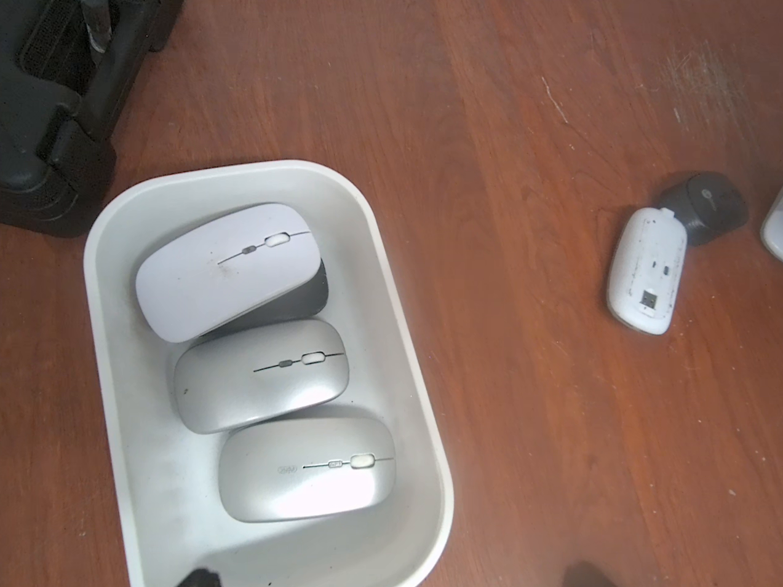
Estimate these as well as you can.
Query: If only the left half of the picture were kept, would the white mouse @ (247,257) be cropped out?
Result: no
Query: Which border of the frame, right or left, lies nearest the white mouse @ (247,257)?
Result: left
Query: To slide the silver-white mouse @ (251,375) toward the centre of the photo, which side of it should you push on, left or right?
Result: left
